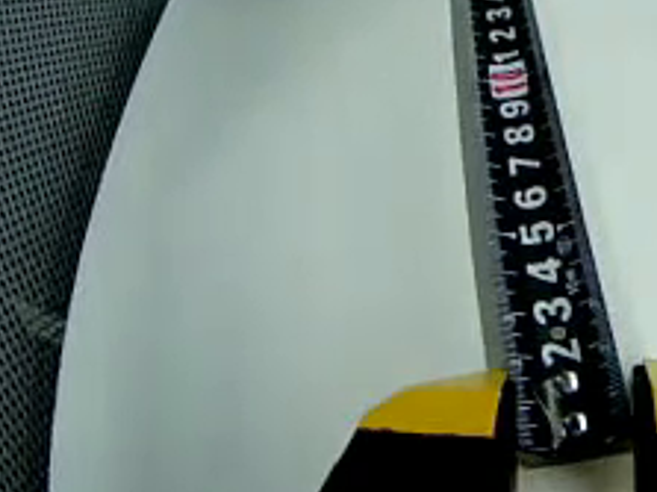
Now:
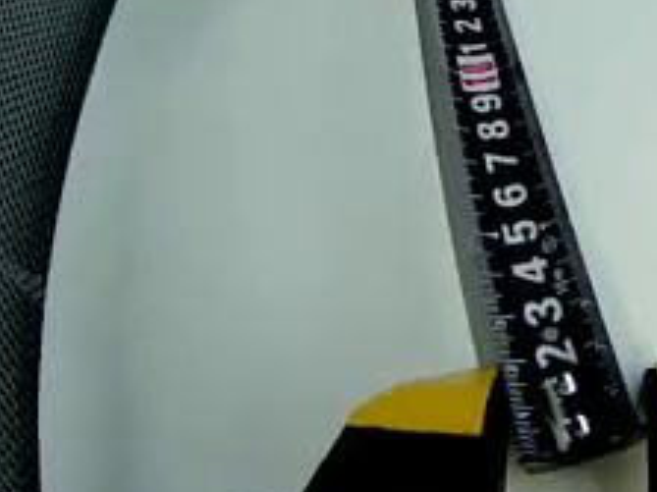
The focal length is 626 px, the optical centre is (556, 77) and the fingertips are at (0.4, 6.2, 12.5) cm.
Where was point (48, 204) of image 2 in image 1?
[71, 249]
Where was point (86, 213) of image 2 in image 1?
[109, 253]
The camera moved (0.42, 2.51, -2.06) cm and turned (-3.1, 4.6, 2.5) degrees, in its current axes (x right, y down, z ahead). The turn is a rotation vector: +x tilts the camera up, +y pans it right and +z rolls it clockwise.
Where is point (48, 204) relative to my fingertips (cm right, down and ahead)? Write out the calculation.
In image 1: (71, 249)
Lens distortion: too large to triangulate
Depth ≈ 17.1 cm
Right of the camera ≈ -18.7 cm
Down from the camera ≈ 4.7 cm
Offset = (right, down, depth) − fingertips = (-18.7, 4.7, 17.1) − (0.4, 6.2, 12.5) = (-19.1, -1.5, 4.6) cm
Between the fingers? no
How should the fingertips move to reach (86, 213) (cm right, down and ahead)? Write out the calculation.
In image 1: (109, 253)
Lens distortion: too large to triangulate
Depth ≈ 15.3 cm
Right of the camera ≈ -14.8 cm
Down from the camera ≈ 4.3 cm
Offset = (right, down, depth) − fingertips = (-14.8, 4.3, 15.3) − (0.4, 6.2, 12.5) = (-15.2, -1.9, 2.8) cm
Between the fingers? no
